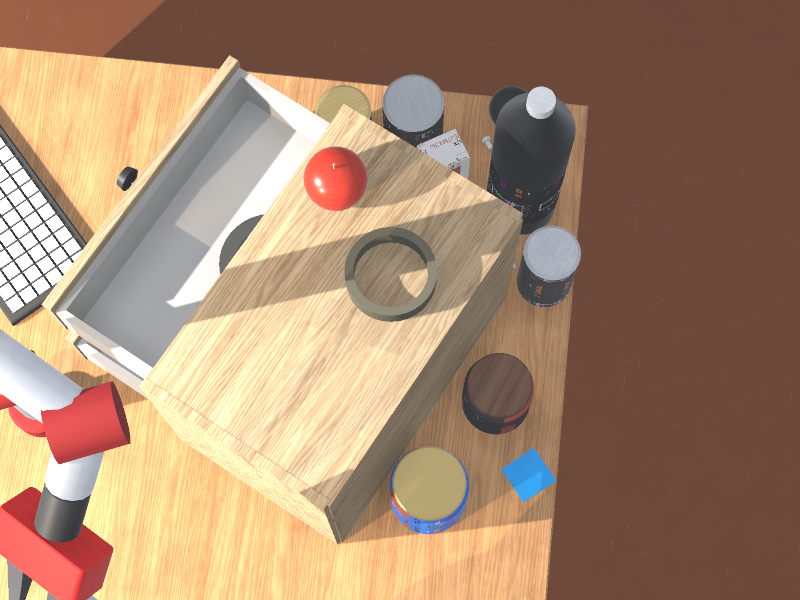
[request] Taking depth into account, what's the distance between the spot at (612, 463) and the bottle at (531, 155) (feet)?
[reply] approximately 4 ft
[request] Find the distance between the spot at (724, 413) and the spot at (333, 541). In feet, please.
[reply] approximately 4 ft
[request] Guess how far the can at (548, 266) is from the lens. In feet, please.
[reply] approximately 6 ft
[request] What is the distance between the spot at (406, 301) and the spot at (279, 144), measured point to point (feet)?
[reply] approximately 1 ft
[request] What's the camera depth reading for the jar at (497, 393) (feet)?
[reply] approximately 6 ft
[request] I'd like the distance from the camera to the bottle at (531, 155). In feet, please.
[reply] approximately 5 ft
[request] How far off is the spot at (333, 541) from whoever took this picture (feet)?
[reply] approximately 6 ft
